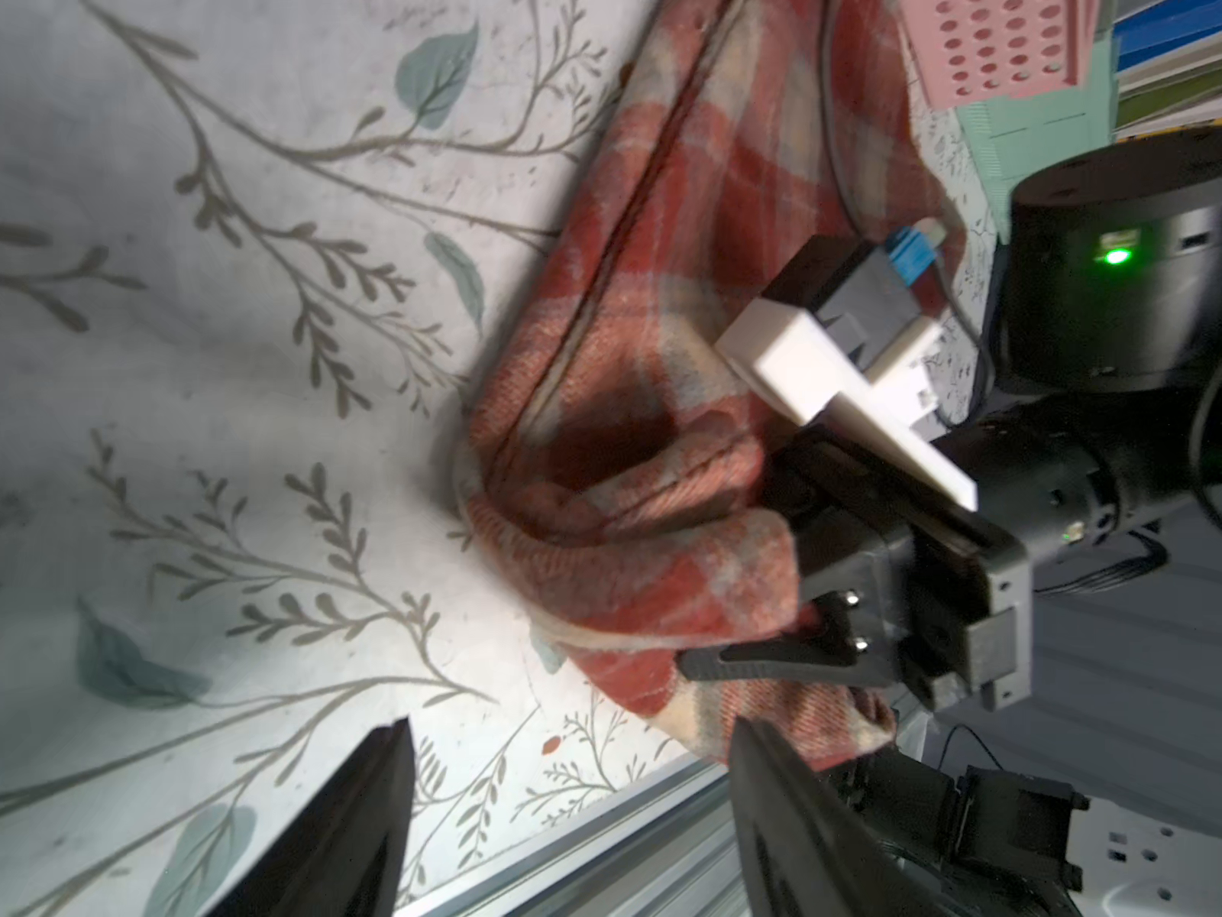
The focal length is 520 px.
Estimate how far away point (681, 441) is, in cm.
15.0
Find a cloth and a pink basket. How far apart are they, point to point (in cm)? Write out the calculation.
Cloth: at (620, 437), depth ≈ 16.4 cm
Pink basket: at (991, 49), depth ≈ 32.3 cm
Gap in the image plane ≈ 34.4 cm
Depth gap = 32.3 - 16.4 = 15.9 cm
Total distance = √(gap in the image plane² + depth gap²) = √(34.4² + 15.9²) = 37.9 cm
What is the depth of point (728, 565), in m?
0.126
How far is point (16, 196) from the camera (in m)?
0.080
